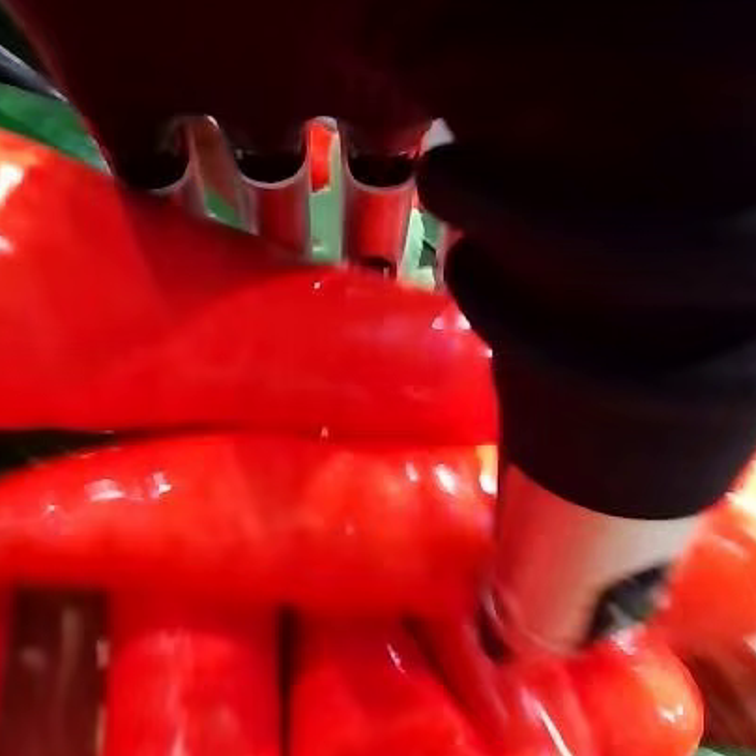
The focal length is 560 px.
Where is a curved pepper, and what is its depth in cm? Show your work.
Location: (326, 526)
Opposite edges: (203, 595), (213, 436)
Span in pixels = √((213 − 203)² + (595 − 436)²) = 159 px
Real span ≈ 2.9 cm
Distance from the camera = focal length × real span / span in pixels = 560 × 2.9 / 159 = 10.2 cm
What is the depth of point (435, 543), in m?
0.10
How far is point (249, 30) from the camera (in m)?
0.07
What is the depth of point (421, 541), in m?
0.10
